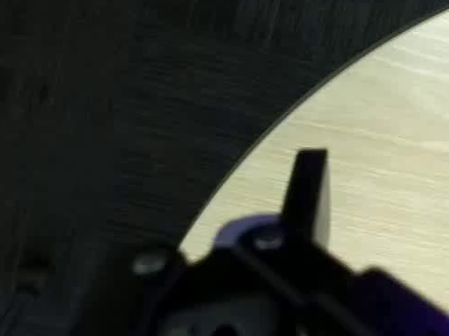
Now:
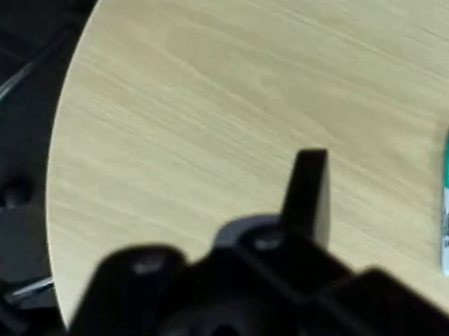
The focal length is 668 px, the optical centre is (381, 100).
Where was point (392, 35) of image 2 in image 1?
[436, 294]
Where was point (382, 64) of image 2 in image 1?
hidden
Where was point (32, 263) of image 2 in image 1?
out of view
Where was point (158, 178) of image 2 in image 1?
out of view
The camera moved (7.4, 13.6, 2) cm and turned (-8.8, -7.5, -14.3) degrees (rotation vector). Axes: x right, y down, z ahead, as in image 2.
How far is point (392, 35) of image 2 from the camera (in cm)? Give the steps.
In image 1: (436, 294)
Lens distortion: small
Without the rotation = (436, 294) rotated by (8.8, 7.5, 14.3) degrees = (485, 208)
Disparity in y = 208 − 35 = 173 px
Pixels from centre = 208 − 100 = 108 px
Depth = (focal length × move down − pixels from centre × move ahead) ÷ disparity = (668 × 13.6 − 108 × 2) ÷ 173 = (9084.8 − 216) ÷ 173 = 8868.8 ÷ 173 = 51.3 cm
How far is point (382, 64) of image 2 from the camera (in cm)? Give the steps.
In image 1: hidden, so can't triangulate
Estimated depth ≈ 52.3 cm
